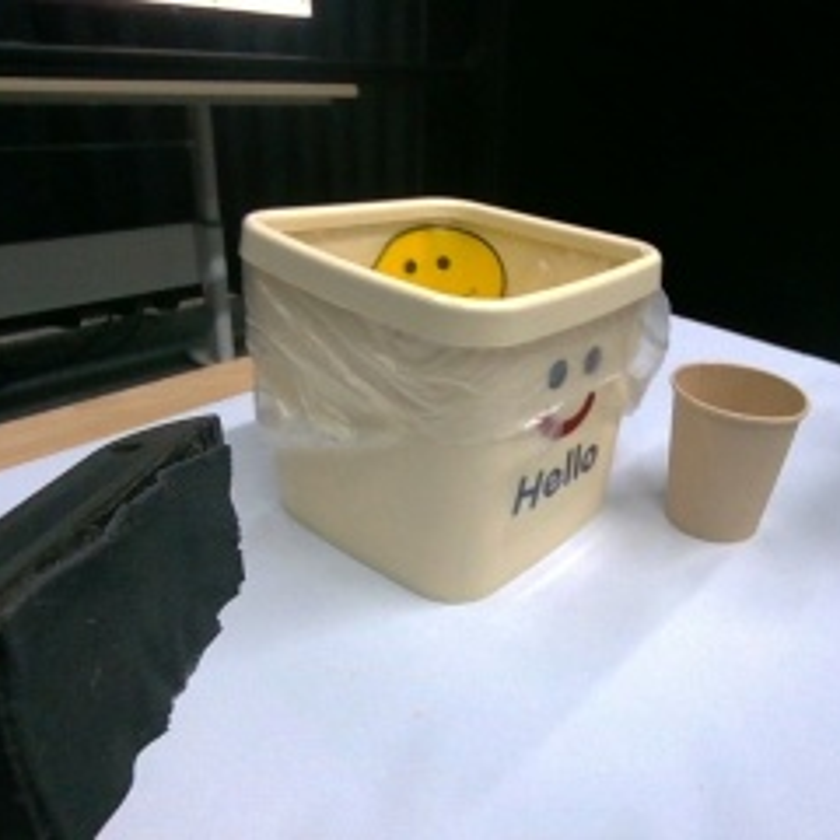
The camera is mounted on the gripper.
**Question:** narrower than 8.5 centimeters, the cup located at [736, 453]? Yes or no?
**Answer:** Yes

**Question:** What's the real length of the cup located at [736, 453], longest dimension, in cm? Use a full sentence.
**Answer:** The true length of the cup located at [736, 453], not its pixel size, is 10.2 centimeters.

**Question:** Set the gripper width for the bin located at [449, 411]: how wide is it, in cm? Use a full sentence.
**Answer:** The width across the bin located at [449, 411] works out to 19.1 centimeters.

**Question:** Camera-wise, the cup located at [736, 453] or the bin located at [449, 411], which is closer? Use a full sentence.
**Answer:** In this photo, of the cup located at [736, 453] and the bin located at [449, 411], the one closer to the camera is the bin.

**Question:** The bin located at [449, 411] from the cup located at [736, 453], distance, in cm? Use a full sentence.
**Answer:** The Euclidean distance from the bin located at [449, 411] to the cup located at [736, 453] measures 16.0 centimeters.

